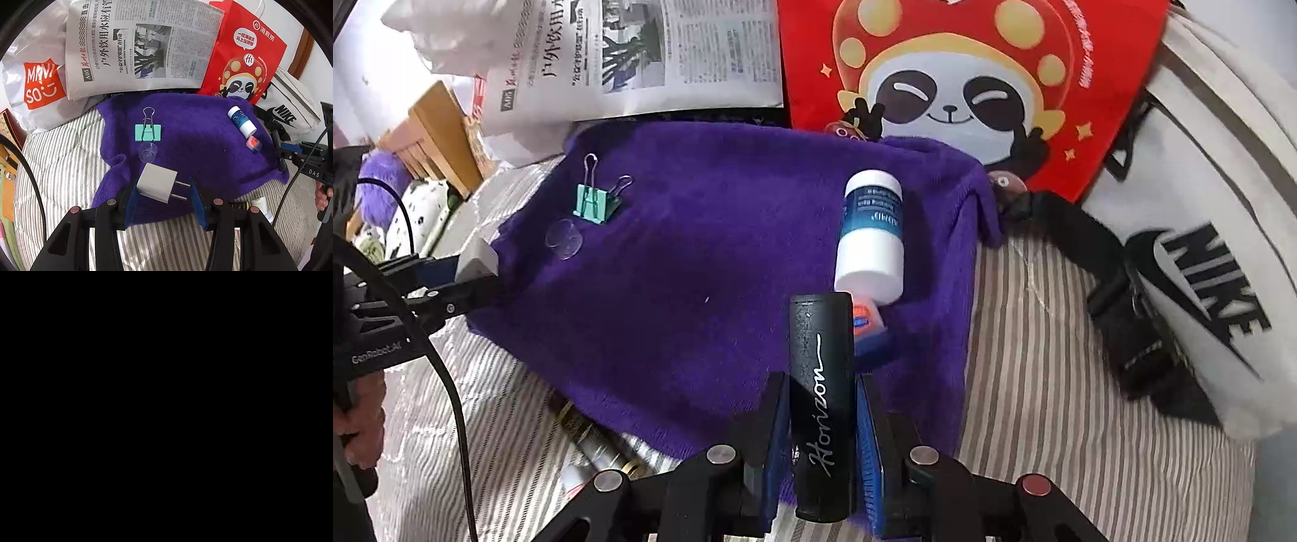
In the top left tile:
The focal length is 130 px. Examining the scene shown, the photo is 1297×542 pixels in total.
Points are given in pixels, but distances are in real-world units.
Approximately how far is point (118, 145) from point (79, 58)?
0.132m

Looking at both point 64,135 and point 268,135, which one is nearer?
point 64,135

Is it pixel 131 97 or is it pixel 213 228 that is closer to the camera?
pixel 213 228

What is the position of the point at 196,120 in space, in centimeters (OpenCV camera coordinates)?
(6.8, -5.1, 25.6)

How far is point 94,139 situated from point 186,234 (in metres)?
0.211

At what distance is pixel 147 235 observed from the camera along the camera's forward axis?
13.4cm

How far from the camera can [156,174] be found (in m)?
0.107

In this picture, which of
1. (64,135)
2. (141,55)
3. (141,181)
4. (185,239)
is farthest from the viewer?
(64,135)

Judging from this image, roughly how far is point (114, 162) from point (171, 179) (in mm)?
74

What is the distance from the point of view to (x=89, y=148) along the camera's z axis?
191mm

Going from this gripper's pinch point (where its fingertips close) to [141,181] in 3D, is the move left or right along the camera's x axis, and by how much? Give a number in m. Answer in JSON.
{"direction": "left", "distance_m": 0.019}

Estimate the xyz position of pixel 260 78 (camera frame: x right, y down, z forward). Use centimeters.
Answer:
(26.8, -18.3, 24.1)

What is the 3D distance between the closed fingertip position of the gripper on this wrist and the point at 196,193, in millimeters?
48

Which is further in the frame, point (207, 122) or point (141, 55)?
point (207, 122)

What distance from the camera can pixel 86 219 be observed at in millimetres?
61

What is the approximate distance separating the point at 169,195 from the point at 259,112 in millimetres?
405

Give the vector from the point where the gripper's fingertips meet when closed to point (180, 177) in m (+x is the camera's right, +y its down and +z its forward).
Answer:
(0.024, 0.012, 0.051)

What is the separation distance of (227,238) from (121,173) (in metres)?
0.127

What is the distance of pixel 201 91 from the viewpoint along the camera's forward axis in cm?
27.3

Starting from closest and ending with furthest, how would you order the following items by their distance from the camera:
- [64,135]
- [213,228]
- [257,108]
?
[213,228]
[64,135]
[257,108]

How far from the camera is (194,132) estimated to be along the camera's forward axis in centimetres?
23.5

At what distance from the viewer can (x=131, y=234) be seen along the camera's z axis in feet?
0.430

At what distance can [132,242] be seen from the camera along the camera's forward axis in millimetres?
125

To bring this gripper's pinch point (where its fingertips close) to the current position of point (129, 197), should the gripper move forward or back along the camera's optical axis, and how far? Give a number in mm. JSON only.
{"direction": "back", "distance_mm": 48}

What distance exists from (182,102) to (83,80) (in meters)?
0.193

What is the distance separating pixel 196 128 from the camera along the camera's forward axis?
0.242m

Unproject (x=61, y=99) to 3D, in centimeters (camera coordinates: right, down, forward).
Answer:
(-16.6, -7.3, 14.7)
